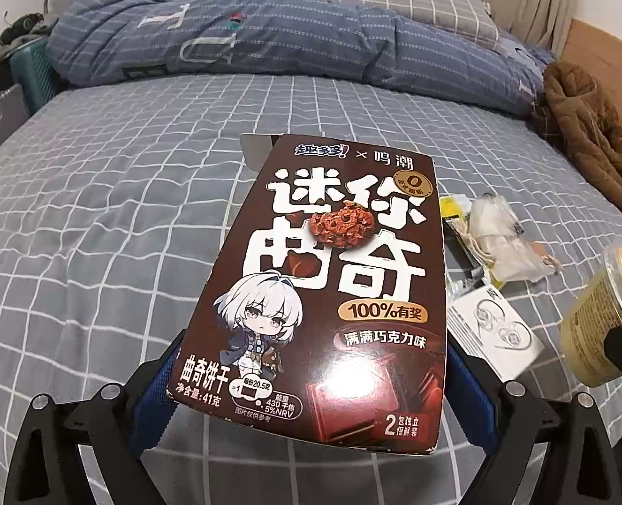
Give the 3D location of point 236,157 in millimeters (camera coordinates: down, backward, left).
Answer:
(-115, -328, 90)

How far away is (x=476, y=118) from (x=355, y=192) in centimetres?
72.0

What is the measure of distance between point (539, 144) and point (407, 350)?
0.901 m

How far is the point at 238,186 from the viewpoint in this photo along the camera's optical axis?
287mm

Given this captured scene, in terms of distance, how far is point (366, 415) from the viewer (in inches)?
2.96

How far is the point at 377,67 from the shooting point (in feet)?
1.985

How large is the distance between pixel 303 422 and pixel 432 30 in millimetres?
876

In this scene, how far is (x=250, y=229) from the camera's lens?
11.7cm

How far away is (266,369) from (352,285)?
4.1 centimetres

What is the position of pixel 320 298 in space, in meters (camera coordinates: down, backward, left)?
(0.016, -0.099, -0.003)

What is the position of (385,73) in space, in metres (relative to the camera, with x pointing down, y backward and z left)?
(-0.456, -0.615, -0.190)

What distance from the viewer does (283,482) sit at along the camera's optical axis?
0.121 metres

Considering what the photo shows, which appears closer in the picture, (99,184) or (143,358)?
(143,358)

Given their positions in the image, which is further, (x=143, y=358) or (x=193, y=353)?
(x=143, y=358)

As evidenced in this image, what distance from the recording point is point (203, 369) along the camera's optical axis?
0.083m

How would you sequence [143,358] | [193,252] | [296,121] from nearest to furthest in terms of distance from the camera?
1. [143,358]
2. [193,252]
3. [296,121]

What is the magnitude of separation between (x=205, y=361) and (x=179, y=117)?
0.467 m

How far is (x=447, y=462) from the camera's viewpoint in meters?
0.126

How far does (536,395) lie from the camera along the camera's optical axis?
153mm

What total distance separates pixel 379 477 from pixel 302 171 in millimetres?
174

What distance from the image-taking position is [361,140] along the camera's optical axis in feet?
1.307

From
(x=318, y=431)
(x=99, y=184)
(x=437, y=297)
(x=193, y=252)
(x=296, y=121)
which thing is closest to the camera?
(x=318, y=431)

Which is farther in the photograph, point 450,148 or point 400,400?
point 450,148
